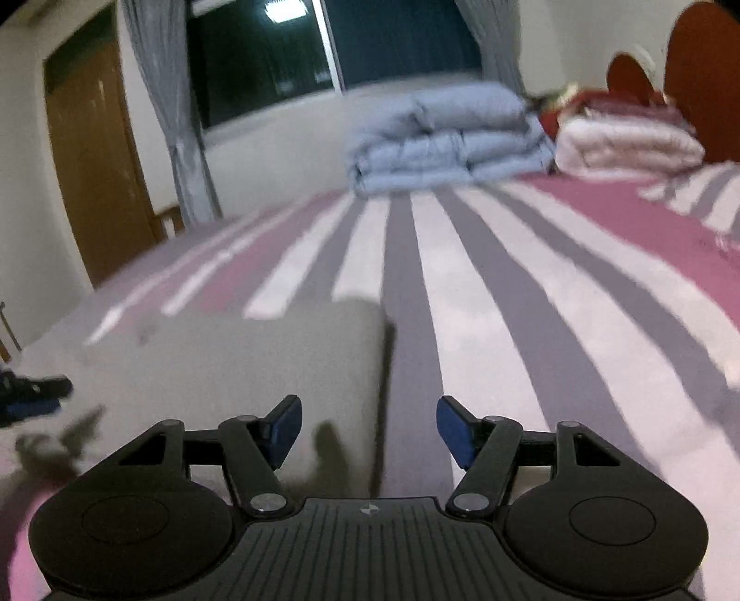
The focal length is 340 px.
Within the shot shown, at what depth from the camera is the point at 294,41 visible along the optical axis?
134.8 centimetres

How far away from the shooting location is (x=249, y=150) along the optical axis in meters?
1.583

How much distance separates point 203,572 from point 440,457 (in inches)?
5.39

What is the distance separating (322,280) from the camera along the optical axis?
40.1 cm

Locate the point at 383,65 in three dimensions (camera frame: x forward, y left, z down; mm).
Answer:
(1408, -66, -1295)

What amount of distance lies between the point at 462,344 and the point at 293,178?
166.1cm

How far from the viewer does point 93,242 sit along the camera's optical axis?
174.5 cm

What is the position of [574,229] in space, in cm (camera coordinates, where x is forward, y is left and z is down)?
(39.0, -27.0, -12.0)

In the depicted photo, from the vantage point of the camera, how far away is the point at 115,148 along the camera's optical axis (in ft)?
4.820

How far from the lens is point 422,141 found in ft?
2.522

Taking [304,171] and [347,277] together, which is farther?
[304,171]

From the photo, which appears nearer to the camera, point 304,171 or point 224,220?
point 224,220

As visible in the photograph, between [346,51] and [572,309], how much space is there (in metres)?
1.806

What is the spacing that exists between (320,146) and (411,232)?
1.359 m

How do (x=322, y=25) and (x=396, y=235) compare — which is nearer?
(x=396, y=235)

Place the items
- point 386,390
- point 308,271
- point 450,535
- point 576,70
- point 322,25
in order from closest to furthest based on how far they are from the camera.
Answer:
point 450,535 < point 386,390 < point 308,271 < point 576,70 < point 322,25

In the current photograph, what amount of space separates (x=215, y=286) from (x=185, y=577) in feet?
1.629

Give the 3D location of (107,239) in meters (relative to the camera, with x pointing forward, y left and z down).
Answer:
(1.736, 1.732, -0.534)

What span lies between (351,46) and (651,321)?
6.078 ft

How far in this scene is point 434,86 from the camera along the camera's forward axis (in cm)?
143.6

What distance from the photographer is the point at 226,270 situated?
1.776ft

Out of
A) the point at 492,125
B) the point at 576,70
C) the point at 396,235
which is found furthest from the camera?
the point at 576,70

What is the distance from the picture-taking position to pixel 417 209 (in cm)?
60.0
